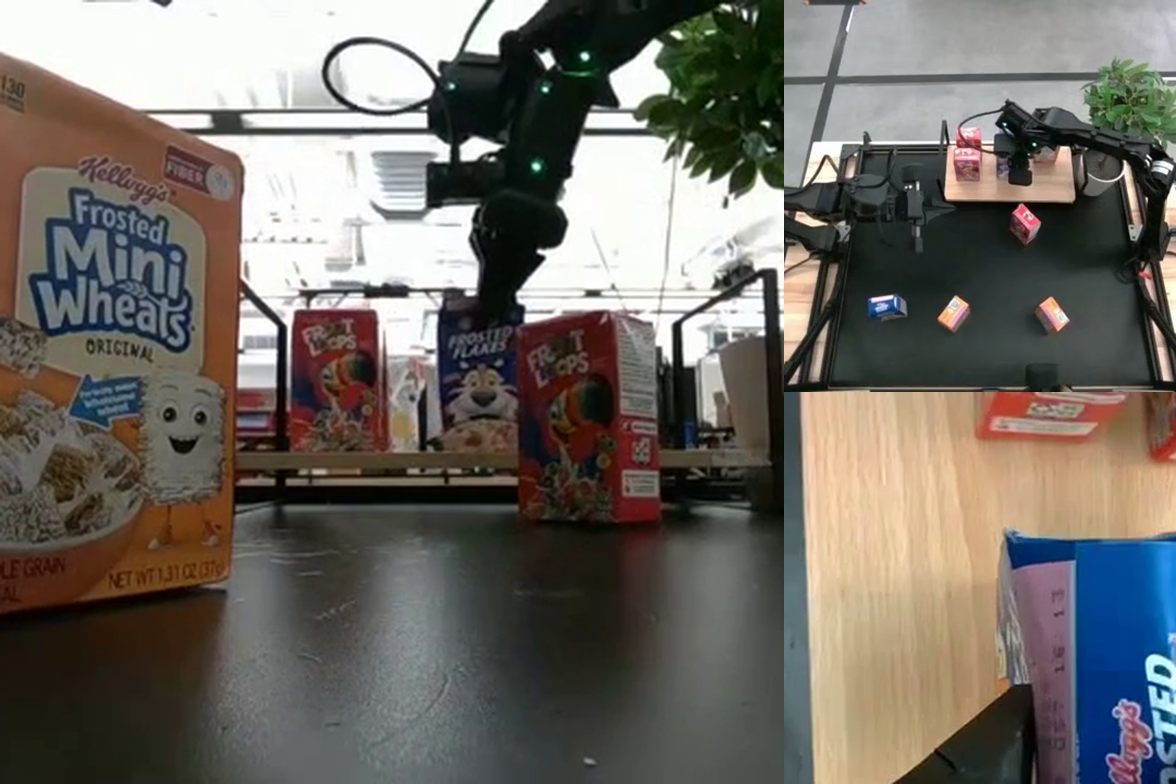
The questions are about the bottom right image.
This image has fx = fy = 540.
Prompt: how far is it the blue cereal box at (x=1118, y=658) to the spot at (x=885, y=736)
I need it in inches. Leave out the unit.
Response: 5.6

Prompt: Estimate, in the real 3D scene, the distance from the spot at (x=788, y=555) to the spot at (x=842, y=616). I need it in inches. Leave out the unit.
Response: 2.3

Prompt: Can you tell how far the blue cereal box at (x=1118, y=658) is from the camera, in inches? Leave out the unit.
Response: 3.3

